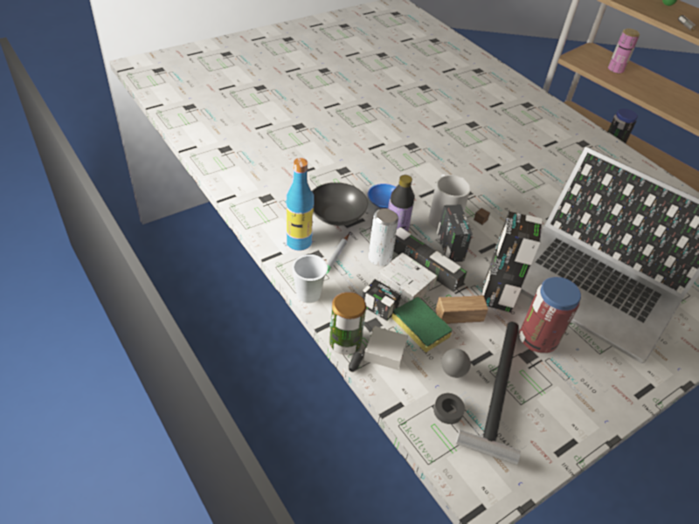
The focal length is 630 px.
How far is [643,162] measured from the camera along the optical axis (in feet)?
5.816

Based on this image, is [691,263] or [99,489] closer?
[691,263]

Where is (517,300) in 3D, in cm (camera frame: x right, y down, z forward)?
(37.0, 8.6, 137.5)

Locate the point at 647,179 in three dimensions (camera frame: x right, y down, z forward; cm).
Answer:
(65.8, -18.3, 138.2)

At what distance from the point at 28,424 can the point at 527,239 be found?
151.4 cm

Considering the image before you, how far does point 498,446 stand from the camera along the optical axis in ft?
3.607

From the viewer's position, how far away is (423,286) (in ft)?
4.395

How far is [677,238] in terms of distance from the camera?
1.376 metres

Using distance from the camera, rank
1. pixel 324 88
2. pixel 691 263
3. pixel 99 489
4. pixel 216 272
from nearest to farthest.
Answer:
1. pixel 691 263
2. pixel 99 489
3. pixel 324 88
4. pixel 216 272

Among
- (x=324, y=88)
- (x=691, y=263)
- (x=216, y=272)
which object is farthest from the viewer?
(x=216, y=272)

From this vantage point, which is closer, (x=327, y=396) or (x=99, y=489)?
(x=99, y=489)

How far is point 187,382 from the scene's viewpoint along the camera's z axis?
1116 millimetres

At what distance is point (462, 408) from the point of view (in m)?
1.156

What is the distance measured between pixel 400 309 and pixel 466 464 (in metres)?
0.340

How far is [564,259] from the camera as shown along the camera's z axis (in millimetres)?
1459

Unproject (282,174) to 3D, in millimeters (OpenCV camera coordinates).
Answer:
(-173, -227, 1618)

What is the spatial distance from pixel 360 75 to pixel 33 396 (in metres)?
1.410

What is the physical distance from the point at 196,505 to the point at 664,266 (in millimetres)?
1333

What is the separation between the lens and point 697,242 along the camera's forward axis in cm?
135.5

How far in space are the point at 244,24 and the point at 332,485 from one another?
4.960 ft

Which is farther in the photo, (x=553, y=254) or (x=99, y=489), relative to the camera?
(x=99, y=489)

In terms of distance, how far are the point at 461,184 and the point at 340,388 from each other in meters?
0.822

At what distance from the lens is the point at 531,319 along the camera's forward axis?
1239 mm
